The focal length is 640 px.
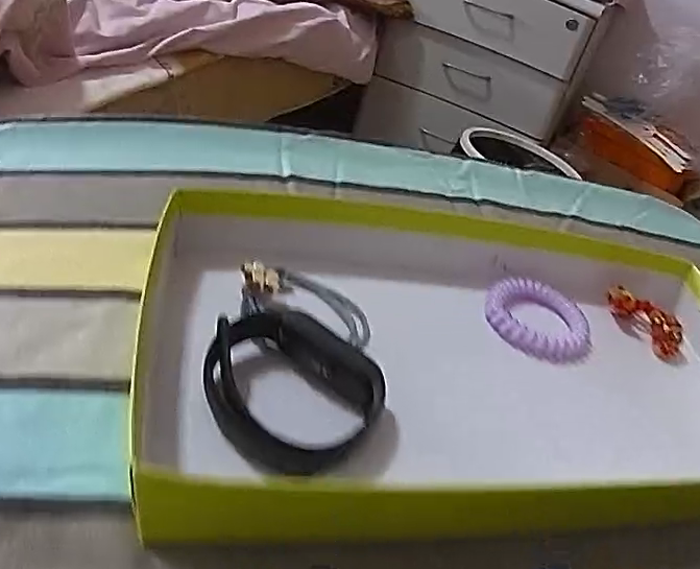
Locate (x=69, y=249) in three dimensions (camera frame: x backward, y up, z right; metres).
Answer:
(-0.274, 0.021, -0.128)

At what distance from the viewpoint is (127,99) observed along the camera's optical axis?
772 mm

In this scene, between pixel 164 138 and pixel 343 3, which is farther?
pixel 343 3

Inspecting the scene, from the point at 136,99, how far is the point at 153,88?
0.033 metres

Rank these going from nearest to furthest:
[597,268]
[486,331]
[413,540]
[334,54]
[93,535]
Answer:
[93,535] < [413,540] < [486,331] < [597,268] < [334,54]

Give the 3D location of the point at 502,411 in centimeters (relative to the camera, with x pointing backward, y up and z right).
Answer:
(-24.4, -5.0, 6.0)

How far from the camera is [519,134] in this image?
4.083ft

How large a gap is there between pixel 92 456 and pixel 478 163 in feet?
1.044

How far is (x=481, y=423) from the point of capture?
23.6 cm

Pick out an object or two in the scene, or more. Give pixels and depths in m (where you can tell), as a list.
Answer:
- red-gold bracelet [646, 319]
- grey cord bracelet [338, 309]
- shallow lime-green tray [453, 507]: 0.177 m
- black wristband [296, 387]: 0.231 m
- purple coil hair tie [538, 319]

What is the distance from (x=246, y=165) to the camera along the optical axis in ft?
1.174

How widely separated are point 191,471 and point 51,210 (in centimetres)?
17.2

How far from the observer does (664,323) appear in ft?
1.012

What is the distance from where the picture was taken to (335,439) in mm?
216

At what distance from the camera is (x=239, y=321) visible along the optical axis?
0.227 metres

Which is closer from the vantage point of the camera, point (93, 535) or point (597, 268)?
point (93, 535)

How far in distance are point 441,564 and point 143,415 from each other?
0.106 m

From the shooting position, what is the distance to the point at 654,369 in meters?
0.293
